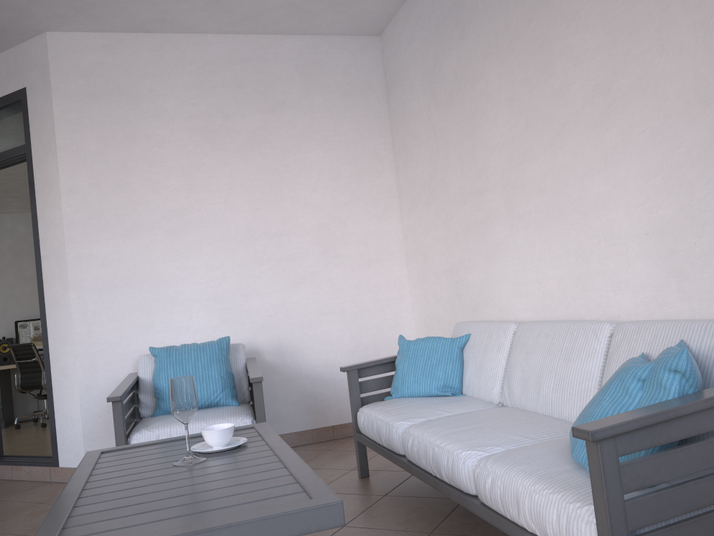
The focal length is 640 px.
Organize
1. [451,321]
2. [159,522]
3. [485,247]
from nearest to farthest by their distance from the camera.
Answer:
[159,522] < [485,247] < [451,321]

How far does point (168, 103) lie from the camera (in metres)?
4.31

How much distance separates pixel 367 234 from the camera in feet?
15.2

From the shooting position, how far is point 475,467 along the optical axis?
2074mm

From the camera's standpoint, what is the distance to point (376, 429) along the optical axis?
119 inches

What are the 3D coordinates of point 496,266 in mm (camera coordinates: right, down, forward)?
(754, -8, 3426)

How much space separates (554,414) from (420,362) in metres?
0.96

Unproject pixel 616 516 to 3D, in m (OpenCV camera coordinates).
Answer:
(0.58, 0.56, 1.43)

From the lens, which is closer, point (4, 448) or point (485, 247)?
point (485, 247)

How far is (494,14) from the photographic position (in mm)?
3208

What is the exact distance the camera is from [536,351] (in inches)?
105

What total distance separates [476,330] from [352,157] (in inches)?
74.5

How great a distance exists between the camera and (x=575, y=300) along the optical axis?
2.80m

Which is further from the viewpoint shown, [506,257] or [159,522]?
[506,257]

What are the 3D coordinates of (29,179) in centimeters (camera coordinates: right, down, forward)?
(-217, -58, 422)

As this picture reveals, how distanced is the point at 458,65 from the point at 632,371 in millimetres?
2408

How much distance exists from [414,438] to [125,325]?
2336 mm

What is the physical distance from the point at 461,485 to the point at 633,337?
769 mm

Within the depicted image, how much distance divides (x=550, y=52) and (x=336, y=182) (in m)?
2.08

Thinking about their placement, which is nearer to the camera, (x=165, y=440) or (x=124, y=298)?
(x=165, y=440)

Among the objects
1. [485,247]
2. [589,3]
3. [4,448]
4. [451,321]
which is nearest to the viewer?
[589,3]

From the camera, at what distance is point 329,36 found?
184 inches

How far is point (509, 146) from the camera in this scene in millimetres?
3189
